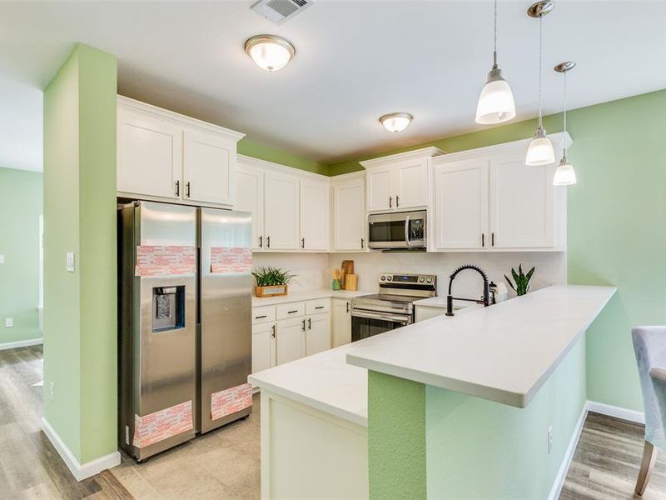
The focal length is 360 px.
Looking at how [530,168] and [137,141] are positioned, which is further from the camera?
[530,168]

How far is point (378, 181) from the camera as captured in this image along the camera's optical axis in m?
4.00

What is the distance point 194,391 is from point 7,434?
1468mm

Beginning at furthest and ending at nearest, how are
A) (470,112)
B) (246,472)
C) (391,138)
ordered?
(391,138) → (470,112) → (246,472)

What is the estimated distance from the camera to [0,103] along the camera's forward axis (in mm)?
2976

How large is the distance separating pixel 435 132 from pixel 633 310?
2.33 metres

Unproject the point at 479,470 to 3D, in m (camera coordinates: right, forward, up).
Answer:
(0.47, 1.15, -0.70)

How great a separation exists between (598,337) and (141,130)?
3.97m

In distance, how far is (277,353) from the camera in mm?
3566

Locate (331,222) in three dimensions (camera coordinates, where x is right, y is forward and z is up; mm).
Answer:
(-13, 4559, 353)

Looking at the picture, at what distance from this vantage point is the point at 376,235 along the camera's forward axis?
398cm

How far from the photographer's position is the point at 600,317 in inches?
119

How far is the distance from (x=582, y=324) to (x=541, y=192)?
78.3 inches

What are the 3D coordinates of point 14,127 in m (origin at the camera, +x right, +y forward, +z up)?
(-3.09, 3.52, 1.19)

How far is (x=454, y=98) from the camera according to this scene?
2.91 metres

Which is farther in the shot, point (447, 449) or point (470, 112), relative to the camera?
point (470, 112)

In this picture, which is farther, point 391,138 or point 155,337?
point 391,138

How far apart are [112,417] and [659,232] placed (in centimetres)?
411

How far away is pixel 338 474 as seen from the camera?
1.17 m

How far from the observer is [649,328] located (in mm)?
1896

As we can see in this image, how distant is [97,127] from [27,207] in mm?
4192

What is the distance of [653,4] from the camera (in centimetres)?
183

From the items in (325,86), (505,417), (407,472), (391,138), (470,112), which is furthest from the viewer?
(391,138)
